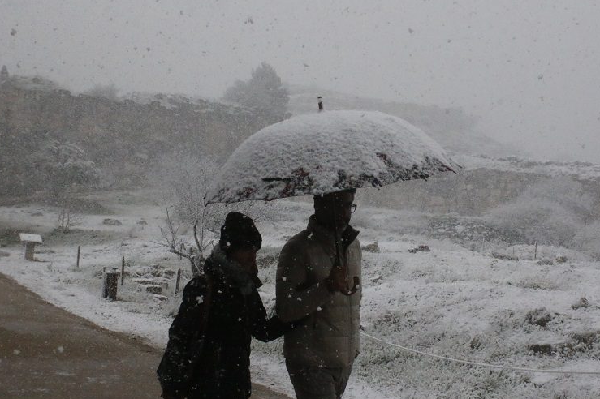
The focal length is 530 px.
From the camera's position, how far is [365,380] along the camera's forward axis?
22.4 feet

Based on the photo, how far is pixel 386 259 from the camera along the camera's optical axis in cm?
1664

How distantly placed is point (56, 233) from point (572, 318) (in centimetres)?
2768

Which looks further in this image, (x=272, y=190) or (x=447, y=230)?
(x=447, y=230)

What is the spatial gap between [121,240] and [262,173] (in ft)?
84.6

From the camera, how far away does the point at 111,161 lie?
53.5 metres

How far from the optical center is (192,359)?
2476mm

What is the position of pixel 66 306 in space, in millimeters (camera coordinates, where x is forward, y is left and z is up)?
(11487, 4927, -2272)

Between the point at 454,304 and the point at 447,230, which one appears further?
the point at 447,230

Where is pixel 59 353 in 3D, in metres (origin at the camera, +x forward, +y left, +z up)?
(6.79, 3.00, -1.92)

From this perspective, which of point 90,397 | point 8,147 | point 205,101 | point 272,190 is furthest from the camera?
point 205,101

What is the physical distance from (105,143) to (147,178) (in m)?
7.72

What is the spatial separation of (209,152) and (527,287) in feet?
171

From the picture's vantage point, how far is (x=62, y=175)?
3985cm

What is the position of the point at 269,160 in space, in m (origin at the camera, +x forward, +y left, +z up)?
(2.79, 0.16, 0.20)

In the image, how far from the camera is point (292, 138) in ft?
9.35

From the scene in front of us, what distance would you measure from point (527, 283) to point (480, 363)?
478 cm

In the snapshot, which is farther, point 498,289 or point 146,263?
point 146,263

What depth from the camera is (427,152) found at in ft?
9.77

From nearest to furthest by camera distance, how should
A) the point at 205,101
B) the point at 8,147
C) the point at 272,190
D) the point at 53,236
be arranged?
the point at 272,190 → the point at 53,236 → the point at 8,147 → the point at 205,101

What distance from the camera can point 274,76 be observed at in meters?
70.3

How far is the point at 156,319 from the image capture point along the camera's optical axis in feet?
35.0

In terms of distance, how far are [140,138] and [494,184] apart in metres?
37.1
